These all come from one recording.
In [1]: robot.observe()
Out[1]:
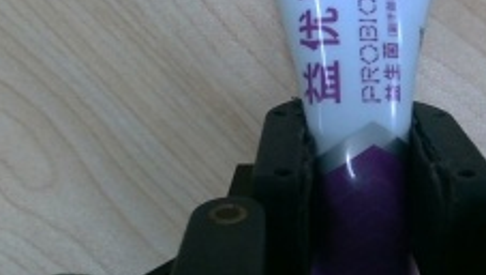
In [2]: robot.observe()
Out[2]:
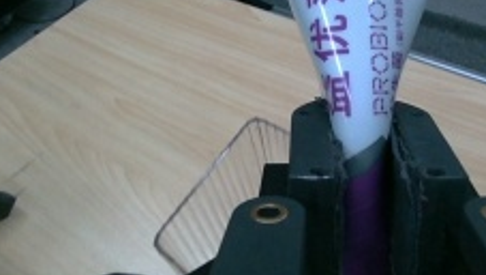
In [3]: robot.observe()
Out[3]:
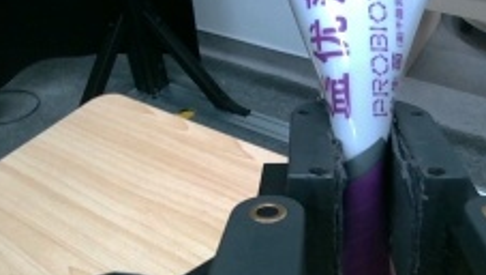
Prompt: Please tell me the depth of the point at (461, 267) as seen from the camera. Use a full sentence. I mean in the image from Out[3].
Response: The picture puts the point at (461, 267) at a depth of 70 millimeters.

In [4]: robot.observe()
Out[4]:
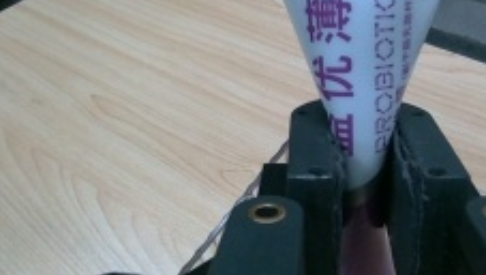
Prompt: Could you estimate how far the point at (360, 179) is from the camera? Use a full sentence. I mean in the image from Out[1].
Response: Looking through the camera, the point at (360, 179) is about 80 millimeters away.

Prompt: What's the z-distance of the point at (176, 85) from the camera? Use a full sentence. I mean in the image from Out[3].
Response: The picture puts the point at (176, 85) at a depth of 1715 millimeters.

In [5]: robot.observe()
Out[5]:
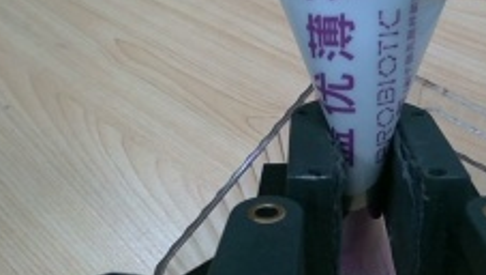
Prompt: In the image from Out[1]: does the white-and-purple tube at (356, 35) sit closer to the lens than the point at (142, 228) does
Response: yep

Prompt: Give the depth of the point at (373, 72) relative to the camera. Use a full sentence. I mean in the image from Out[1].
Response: Relative to the camera, the point at (373, 72) sits at a depth of 79 millimeters.

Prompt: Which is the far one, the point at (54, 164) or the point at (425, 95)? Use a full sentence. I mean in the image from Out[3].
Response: Checking the point at (54, 164) against the point at (425, 95), the farther from the camera turns out to be the point at (425, 95).

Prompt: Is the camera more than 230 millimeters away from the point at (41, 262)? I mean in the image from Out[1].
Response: nope

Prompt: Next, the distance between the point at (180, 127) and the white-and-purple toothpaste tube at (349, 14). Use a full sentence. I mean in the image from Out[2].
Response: The segment joining the point at (180, 127) and the white-and-purple toothpaste tube at (349, 14) has a length of 365 millimeters.

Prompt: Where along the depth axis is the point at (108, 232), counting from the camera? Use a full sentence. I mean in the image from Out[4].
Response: The range from the camera to the point at (108, 232) is 279 millimeters.

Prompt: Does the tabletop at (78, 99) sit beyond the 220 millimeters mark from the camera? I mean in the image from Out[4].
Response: yep

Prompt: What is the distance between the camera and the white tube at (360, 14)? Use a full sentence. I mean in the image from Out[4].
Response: The distance between the lens and the white tube at (360, 14) is 68 millimeters.

